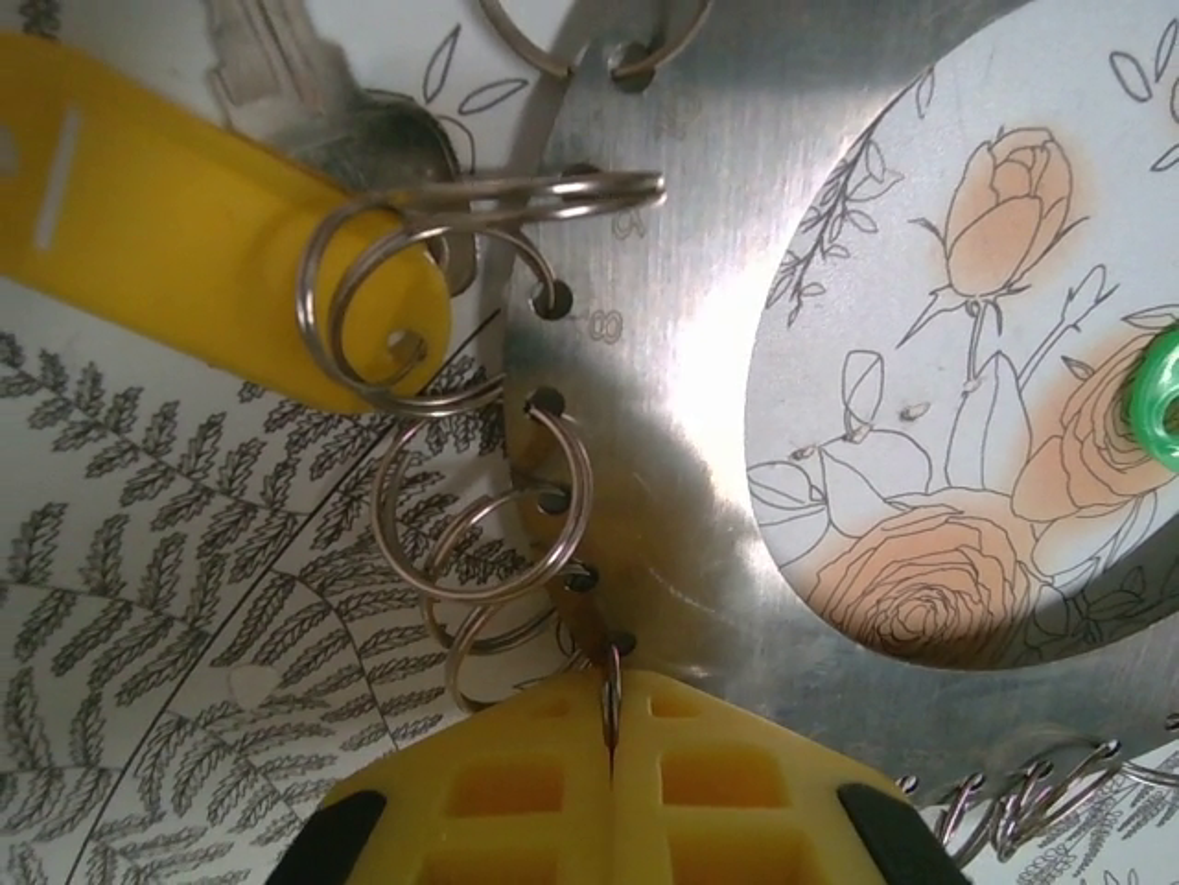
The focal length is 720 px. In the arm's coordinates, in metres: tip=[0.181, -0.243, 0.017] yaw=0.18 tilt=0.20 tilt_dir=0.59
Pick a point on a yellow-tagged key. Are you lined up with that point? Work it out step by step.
Yellow-tagged key: at (166, 203)
Going straight down, the gripper lands at: (600, 673)
Gap right in the picture ≈ -0.040 m
Gap up in the picture ≈ 0.064 m
Picture right, in the arm's axes = (cos(yaw), sin(yaw)) = (cos(0.18), sin(0.18)) = (0.984, 0.179)
Picture up, in the arm's axes = (-sin(yaw), cos(yaw)) = (-0.179, 0.984)
Move = gap right * picture right + gap up * picture up = -0.040 * (0.984, 0.179) + 0.064 * (-0.179, 0.984) = (-0.051, 0.056) m
New position = tip + move = (0.181, -0.243) + (-0.051, 0.056) = (0.130, -0.187) m
Length of the move = sqrt((-0.051)^2 + 0.056^2) = 0.076 m
Lined up (within 0.02 m)? 0.076 >= 0.02, so no
